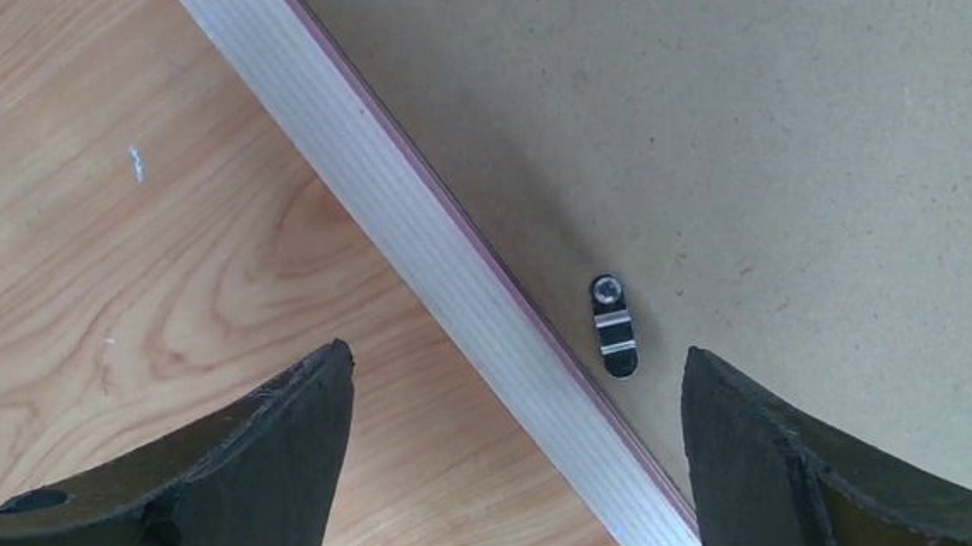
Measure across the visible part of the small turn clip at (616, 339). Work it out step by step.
Physical size ≈ 2.3 cm
Endpoints: (603, 277), (625, 377)
Size in the image = √((625 − 603)² + (377 − 277)²) = 102 px
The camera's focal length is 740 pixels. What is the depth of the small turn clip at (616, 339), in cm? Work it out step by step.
Distance = focal length × physical size / size in the image = 740 × 2.3 / 102 = 16.7 cm
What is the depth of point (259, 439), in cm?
9.5
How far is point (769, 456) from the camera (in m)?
0.097
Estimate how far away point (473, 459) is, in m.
0.182
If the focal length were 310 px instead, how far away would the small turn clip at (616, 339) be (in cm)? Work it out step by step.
Distance = focal length × physical size / size in the image = 310 × 2.3 / 102 = 7.0 cm
